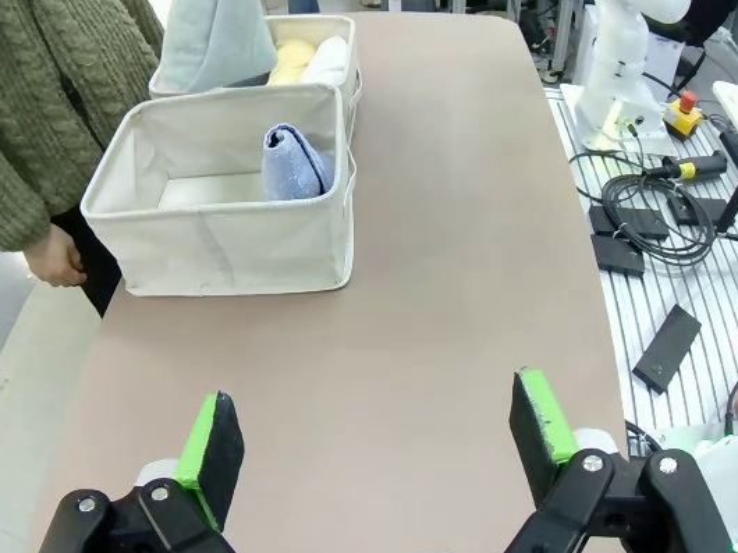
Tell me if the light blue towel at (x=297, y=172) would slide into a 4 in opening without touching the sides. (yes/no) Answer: yes
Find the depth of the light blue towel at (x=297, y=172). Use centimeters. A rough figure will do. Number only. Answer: 49
